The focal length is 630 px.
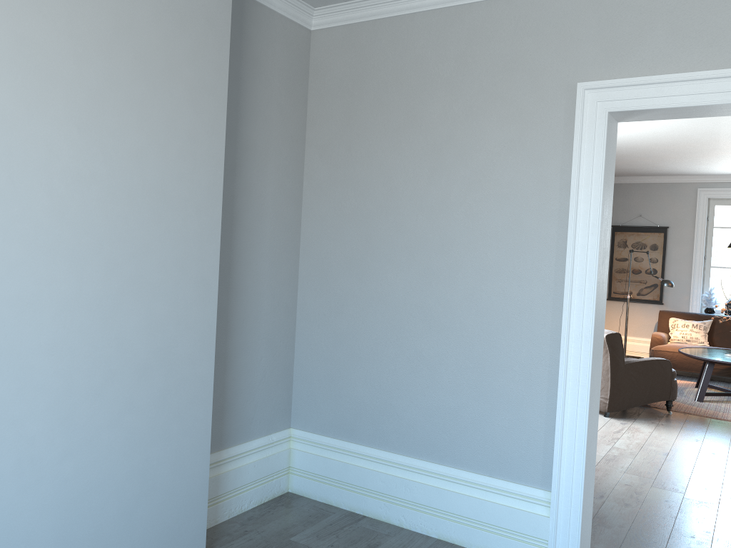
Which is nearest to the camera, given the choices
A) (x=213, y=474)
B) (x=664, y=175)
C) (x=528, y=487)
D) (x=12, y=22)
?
(x=12, y=22)

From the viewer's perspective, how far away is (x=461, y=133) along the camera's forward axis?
10.3 ft

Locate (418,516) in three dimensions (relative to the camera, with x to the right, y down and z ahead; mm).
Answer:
(269, 1250, 3201)

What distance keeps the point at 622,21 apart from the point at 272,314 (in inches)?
87.6

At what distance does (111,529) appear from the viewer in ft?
7.73

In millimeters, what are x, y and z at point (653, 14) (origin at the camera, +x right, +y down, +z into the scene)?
(1216, -1079, 2674)

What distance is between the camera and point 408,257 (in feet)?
10.8

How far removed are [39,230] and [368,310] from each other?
1.77 meters

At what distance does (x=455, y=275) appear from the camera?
315 cm

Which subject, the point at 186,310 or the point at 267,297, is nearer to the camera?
the point at 186,310

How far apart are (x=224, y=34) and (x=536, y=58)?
1.41 metres

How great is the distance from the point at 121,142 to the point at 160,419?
42.9 inches

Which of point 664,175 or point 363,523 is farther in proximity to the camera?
point 664,175

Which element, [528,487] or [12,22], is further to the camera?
[528,487]

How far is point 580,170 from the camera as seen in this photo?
2.80 m

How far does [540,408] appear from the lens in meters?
2.92

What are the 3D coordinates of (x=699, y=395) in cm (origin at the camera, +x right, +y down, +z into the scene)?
(353, 133, 670)

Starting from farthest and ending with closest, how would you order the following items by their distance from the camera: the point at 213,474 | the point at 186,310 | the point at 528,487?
the point at 213,474 → the point at 528,487 → the point at 186,310

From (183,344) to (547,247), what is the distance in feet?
5.46

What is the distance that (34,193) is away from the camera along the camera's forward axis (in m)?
2.03

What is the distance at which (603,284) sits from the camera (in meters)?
2.89

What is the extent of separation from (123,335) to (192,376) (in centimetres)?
40

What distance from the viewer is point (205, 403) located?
2.72 metres
